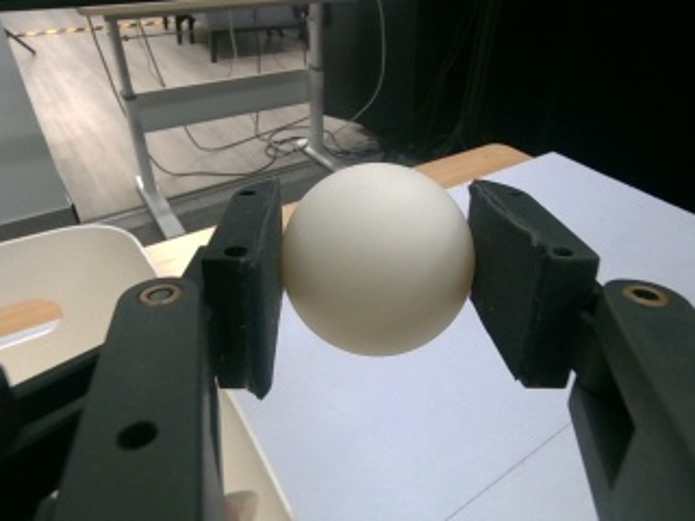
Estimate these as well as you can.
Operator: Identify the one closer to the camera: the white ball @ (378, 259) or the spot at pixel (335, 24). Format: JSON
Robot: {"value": "white ball @ (378, 259)"}
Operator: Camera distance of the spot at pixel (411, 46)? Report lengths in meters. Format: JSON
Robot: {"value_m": 1.81}
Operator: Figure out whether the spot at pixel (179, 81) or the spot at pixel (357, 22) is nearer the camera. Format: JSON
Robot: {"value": "spot at pixel (357, 22)"}
